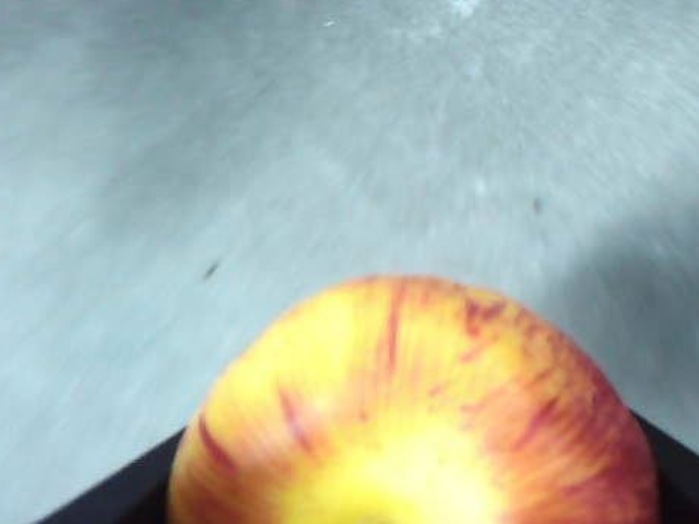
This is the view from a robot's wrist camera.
* **point-to-point distance the apple at (414,463)–point (281,264) (inches):** 7.1
* **estimated depth of the apple at (414,463) (inches):** 3.1
* **farther of point (203,69) and point (405,512):** point (203,69)
* **Euclidean distance point (454,354) to point (650,290) (inches):** 6.4
* **point (690,299) depth estimate (inches):** 8.6
* **range point (656,219) to point (405,512) (inches):** 7.0
* **more remote of point (454,354) and point (656,219):** point (656,219)
* **line length point (690,299) to point (203,69) (inches):** 7.6
